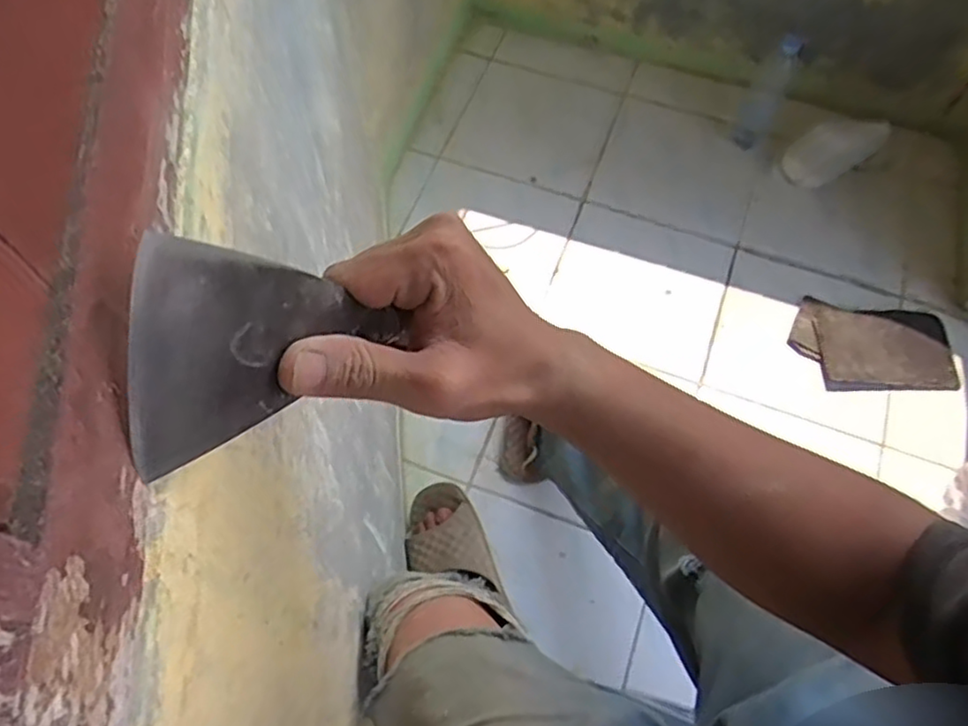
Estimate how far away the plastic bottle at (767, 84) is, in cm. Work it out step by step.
Edges: (792, 33), (741, 148)
Real size ≈ 24.0 cm
Size in pixels = √((792 − 741)² + (148 − 33)²) = 126 px
Focal length ≈ 680 px
Distance from the camera = focal length × real size / size in pixels = 680 × 24.0 / 126 = 129.5 cm
